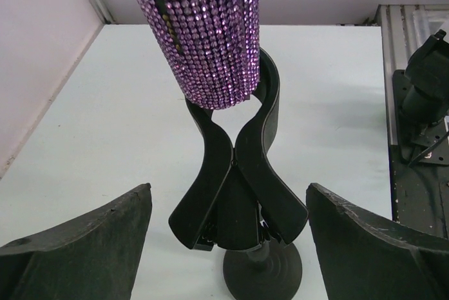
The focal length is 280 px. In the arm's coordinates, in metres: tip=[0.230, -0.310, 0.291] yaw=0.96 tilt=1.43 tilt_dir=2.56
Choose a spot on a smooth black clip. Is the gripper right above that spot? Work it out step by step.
Smooth black clip: at (240, 175)
Where the gripper would land: (228, 190)
Gap right in the image: about 0.012 m
Gap up in the image: about -0.011 m (measured in the arm's xy plane; from this camera angle, the point appears above the landing spot)
Image right, in the arm's axes = (cos(yaw), sin(yaw)) = (cos(0.96), sin(0.96)) = (0.574, 0.819)
Image up, in the arm's axes = (-sin(yaw), cos(yaw)) = (-0.819, 0.574)
Move = gap right * image right + gap up * image up = 0.012 * (0.574, 0.819) + (-0.011) * (-0.819, 0.574) = (0.016, 0.004) m
New position = tip + move = (0.230, -0.310) + (0.016, 0.004) = (0.246, -0.306) m
Distance to move = sqrt(0.016^2 + 0.004^2) = 0.016 m
Lined up (within 0.02 m)? 0.016 < 0.02, so yes
